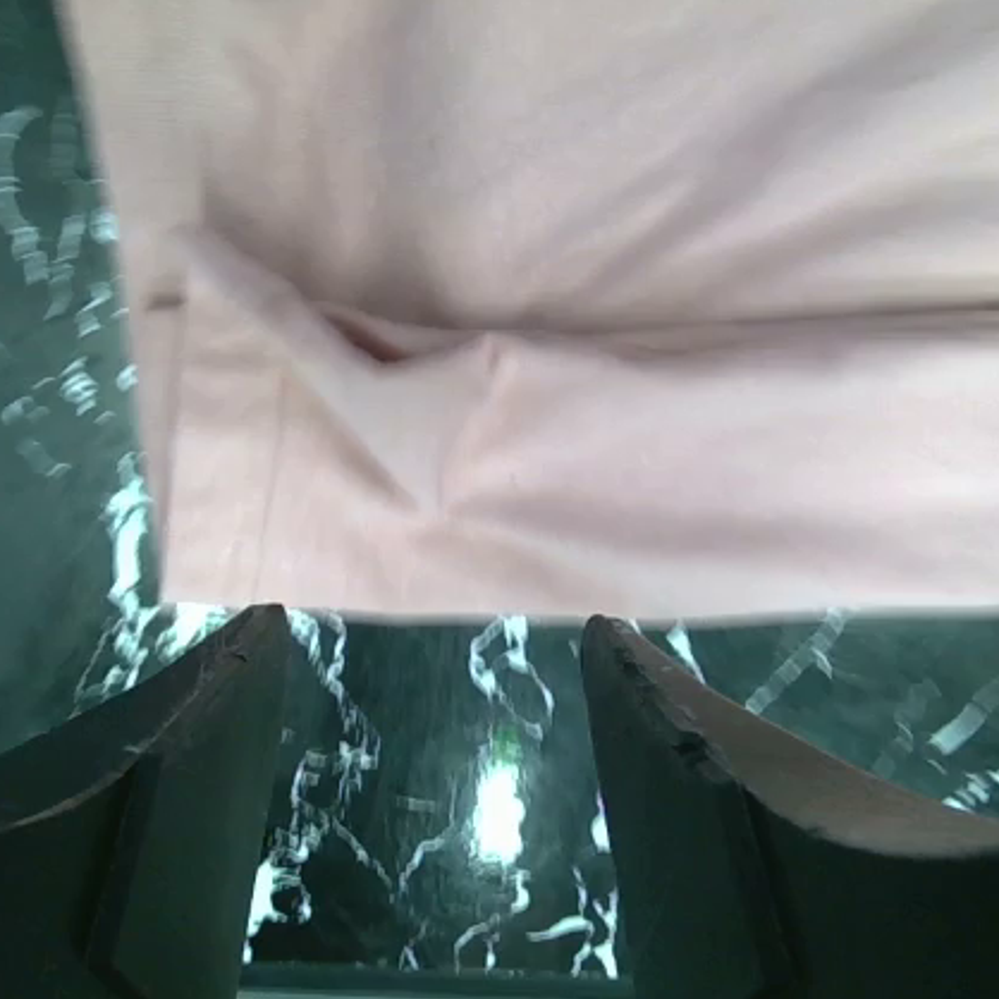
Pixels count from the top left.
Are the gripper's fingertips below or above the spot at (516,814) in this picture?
above
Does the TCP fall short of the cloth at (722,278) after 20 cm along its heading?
no
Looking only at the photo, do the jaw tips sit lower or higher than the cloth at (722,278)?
lower
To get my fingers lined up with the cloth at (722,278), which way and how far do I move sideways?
7.0 cm right
